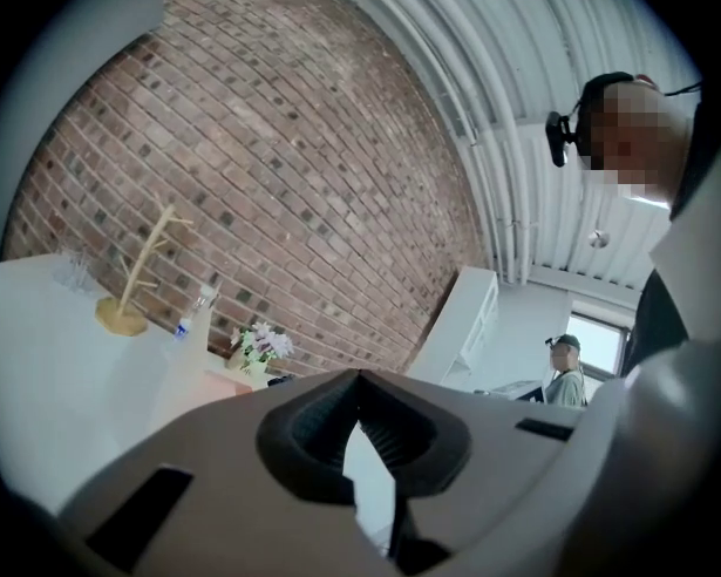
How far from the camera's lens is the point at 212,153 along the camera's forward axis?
0.35 m

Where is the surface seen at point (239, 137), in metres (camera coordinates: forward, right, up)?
(0.382, -0.376, 0.471)

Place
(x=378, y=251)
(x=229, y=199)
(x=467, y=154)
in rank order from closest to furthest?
1. (x=229, y=199)
2. (x=378, y=251)
3. (x=467, y=154)

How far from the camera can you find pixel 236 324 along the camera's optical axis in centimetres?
53.2

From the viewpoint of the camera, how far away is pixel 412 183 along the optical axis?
2.807ft

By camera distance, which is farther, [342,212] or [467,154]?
[467,154]

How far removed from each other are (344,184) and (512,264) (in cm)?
205.2

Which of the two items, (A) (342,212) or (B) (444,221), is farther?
(B) (444,221)

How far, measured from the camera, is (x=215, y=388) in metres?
0.34

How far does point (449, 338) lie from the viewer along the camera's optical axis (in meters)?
1.11

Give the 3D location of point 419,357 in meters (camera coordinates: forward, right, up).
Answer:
(1.176, 0.413, -0.485)

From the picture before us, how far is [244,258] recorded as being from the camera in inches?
19.86

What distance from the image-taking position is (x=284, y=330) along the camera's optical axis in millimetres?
646

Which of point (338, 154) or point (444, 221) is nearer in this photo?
point (338, 154)

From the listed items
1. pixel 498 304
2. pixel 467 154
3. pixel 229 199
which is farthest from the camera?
pixel 498 304

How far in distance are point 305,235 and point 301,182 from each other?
0.621 feet

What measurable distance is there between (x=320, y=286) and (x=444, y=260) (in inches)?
38.27

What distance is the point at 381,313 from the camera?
0.95m

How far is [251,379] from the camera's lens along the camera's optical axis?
461mm

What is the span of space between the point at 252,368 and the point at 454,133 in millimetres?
1837

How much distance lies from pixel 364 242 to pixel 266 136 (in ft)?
1.81

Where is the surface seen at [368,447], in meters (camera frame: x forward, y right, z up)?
(0.520, 0.032, -0.578)

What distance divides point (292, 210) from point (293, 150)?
0.707 feet
